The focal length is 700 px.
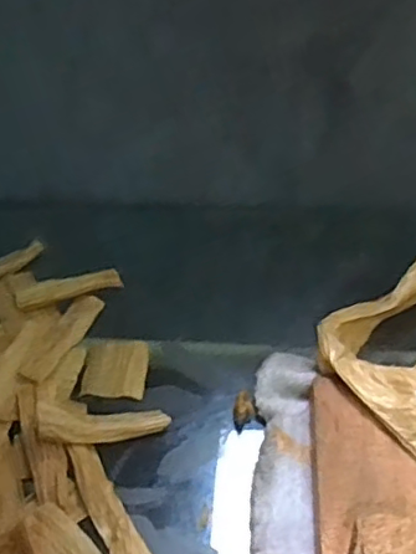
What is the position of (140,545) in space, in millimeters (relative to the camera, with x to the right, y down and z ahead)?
(-36, 143, 370)

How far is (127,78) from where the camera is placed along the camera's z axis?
0.56m

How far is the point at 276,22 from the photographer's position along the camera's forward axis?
525 mm

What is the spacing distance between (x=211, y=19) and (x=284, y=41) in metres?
0.06

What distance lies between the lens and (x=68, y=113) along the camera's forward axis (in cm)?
57.8

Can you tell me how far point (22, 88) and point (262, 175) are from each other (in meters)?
0.21

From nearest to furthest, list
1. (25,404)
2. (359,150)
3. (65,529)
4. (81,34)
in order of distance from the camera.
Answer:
(65,529)
(25,404)
(81,34)
(359,150)

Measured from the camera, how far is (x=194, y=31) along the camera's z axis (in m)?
0.53

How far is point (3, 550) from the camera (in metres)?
0.36

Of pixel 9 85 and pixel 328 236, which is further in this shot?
pixel 328 236

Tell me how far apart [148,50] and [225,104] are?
3.00 inches

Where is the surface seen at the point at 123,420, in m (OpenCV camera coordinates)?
(-0.051, 0.087, 0.423)

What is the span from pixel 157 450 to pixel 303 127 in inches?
11.68

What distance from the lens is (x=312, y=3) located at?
515mm

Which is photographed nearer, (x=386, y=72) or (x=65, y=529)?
(x=65, y=529)

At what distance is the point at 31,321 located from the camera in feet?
1.60

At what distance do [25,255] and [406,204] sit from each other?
1.077 feet

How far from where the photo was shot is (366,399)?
0.42 m

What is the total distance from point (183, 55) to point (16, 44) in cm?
12.9

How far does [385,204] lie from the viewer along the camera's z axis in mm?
619

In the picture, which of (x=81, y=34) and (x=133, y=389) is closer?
(x=133, y=389)

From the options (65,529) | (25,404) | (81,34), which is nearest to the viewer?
(65,529)

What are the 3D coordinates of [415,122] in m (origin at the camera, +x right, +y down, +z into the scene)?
(0.167, -0.125, 0.576)
